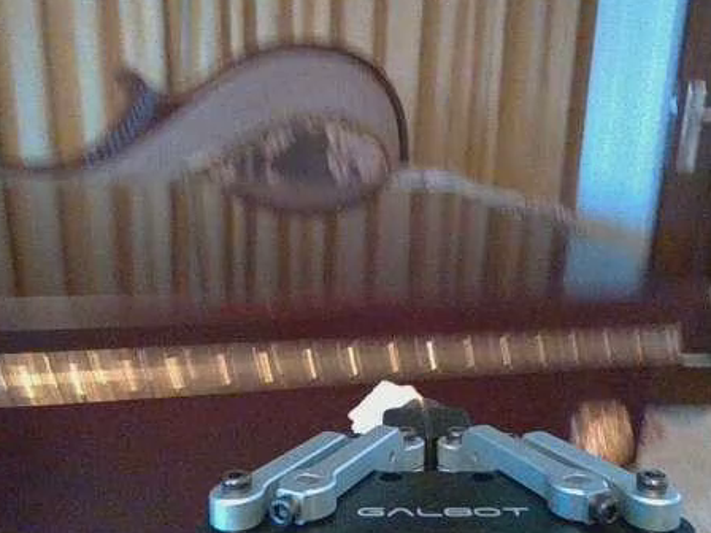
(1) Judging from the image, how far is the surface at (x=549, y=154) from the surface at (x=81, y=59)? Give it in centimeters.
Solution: 183
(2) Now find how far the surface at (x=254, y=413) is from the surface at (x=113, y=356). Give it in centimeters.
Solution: 8
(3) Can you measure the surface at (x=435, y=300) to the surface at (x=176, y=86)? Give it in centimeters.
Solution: 212
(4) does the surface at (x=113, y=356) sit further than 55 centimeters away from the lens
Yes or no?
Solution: no
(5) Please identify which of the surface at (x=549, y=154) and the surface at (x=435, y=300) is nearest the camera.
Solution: surface at (x=435, y=300)
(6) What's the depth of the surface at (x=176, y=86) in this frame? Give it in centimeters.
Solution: 224
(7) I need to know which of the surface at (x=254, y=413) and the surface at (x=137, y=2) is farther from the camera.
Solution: surface at (x=137, y=2)
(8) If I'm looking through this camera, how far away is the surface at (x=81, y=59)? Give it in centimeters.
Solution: 217
